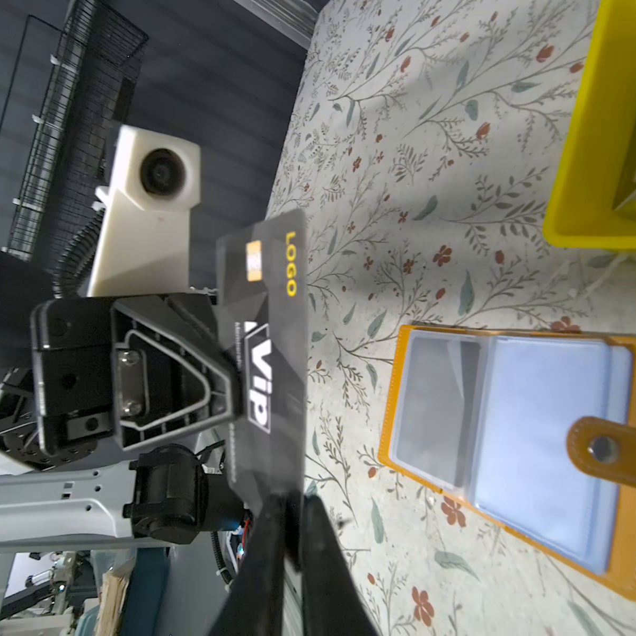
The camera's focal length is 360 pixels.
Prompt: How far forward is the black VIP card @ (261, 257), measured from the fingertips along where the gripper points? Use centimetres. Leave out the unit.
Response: 3.4

